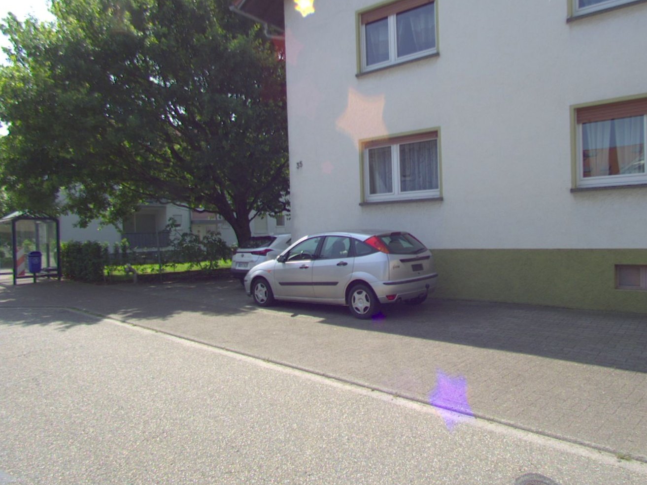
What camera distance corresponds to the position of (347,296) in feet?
27.4

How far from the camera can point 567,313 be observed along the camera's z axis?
7.81 m

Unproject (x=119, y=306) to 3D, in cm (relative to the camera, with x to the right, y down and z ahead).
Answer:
(-455, 138, 1124)

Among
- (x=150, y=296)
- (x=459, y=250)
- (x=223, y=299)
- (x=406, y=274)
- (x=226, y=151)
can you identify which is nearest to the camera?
(x=406, y=274)

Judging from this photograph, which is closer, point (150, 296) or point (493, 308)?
point (493, 308)

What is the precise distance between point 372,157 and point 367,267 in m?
3.79

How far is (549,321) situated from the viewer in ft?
23.5

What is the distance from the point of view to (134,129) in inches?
553

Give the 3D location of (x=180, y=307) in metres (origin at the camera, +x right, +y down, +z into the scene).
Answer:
(-3.01, 1.34, 10.57)

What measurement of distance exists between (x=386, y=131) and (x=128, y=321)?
624cm

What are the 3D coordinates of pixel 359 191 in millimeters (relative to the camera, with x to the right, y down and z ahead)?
(794, -1097, 10737)

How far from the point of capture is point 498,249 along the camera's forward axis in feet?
28.9

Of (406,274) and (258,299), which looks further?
(258,299)

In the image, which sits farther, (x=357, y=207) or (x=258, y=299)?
(x=357, y=207)

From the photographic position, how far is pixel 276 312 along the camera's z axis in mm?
9452

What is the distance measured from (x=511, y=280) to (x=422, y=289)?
5.93 feet

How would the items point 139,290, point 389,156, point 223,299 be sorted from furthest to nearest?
point 139,290 > point 223,299 > point 389,156

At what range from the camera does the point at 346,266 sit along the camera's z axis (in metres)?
8.30

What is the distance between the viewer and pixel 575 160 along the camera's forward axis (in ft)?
26.1

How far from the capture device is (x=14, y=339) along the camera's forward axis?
788cm

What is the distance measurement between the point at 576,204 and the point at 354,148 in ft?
15.5

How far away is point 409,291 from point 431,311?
2.70 feet

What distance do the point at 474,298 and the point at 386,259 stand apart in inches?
92.9
